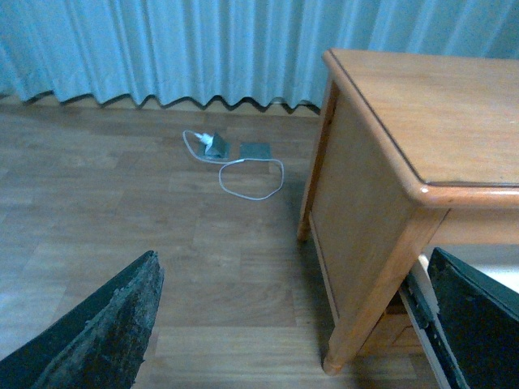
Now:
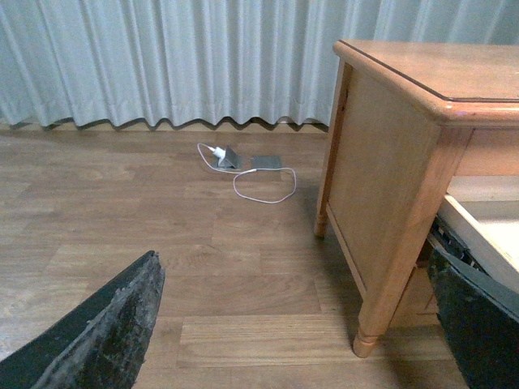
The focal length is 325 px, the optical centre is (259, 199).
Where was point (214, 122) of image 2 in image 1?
[203, 102]
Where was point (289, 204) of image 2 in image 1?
[274, 202]
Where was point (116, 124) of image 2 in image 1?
[100, 100]
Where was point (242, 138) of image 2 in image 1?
[232, 121]
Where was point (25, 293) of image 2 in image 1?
[1, 297]
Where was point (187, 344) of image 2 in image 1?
[162, 356]
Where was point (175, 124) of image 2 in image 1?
[162, 102]
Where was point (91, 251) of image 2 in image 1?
[69, 251]
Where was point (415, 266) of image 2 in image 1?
[384, 313]
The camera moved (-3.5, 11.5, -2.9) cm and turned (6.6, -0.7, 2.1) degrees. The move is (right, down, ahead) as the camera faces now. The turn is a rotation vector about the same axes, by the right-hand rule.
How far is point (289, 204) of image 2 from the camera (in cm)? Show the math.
Match in image 1: (274, 202)
Lens distortion: small
With the camera's turn undone = (274, 202) rotated by (-6.6, 0.7, -2.1) degrees = (279, 239)
Shift in y = 239 - 204 = 35 px
Pixels from centre = 239 - 199 = 40 px
Depth = (focal length · move down - pixels from centre · move ahead) / shift = (325 · 11.5 - 40 · (-2.9)) / 35 = (3737.5 - (-116)) / 35 = 3853.5 / 35 = 110.1 cm
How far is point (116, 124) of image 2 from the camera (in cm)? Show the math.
Match in image 1: (100, 100)
Lens distortion: small
With the camera's turn undone = (100, 100) rotated by (-6.6, 0.7, -2.1) degrees = (106, 146)
Shift in y = 146 - 124 = 22 px
Pixels from centre = 146 - 199 = -53 px
Depth = (focal length · move down - pixels from centre · move ahead) / shift = (325 · 11.5 - (-53) · (-2.9)) / 22 = (3737.5 - 153.7) / 22 = 3583.8 / 22 = 162.9 cm
